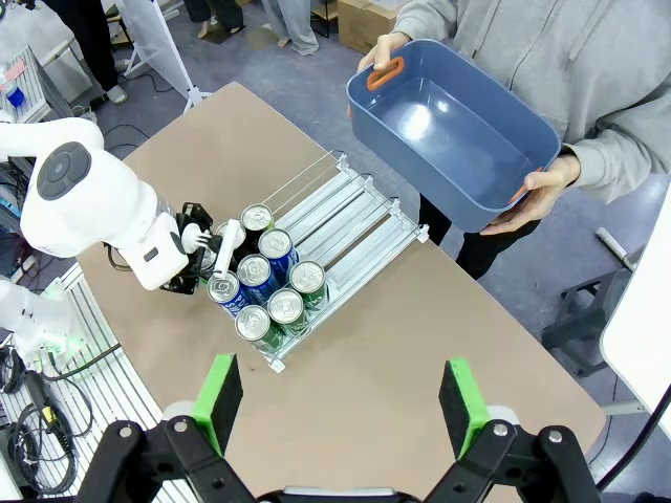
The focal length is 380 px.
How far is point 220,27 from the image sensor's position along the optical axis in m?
2.33

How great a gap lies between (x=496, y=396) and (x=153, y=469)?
639 mm

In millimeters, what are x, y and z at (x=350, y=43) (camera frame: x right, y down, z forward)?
(101, -1370, 2120)

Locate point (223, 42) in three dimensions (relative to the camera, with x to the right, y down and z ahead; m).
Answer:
(-0.780, -1.529, 2.271)

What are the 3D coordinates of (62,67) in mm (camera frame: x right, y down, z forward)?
(-1919, -1355, 1904)

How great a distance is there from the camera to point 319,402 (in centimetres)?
61.1

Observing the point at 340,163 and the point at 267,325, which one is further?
the point at 340,163

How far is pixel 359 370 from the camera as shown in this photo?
24.75 inches

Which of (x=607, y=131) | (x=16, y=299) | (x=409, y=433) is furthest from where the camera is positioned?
(x=16, y=299)

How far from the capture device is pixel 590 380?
1.44 metres

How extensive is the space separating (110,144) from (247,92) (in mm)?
1598

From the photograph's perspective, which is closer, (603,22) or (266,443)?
(603,22)

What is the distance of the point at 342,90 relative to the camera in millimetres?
2023

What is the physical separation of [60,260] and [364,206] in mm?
1803

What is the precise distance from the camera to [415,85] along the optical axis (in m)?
0.60

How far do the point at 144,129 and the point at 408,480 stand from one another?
7.346 ft

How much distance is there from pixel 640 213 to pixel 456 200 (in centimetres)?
208.4

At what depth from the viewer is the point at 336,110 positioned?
197.2cm

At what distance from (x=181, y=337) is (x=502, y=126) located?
0.68 m

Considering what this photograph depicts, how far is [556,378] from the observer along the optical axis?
1.969ft

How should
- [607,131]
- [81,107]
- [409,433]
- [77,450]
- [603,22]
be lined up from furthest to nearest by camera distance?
[81,107] > [77,450] > [409,433] > [607,131] > [603,22]

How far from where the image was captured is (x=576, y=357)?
142.7cm

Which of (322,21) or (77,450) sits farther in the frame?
(322,21)
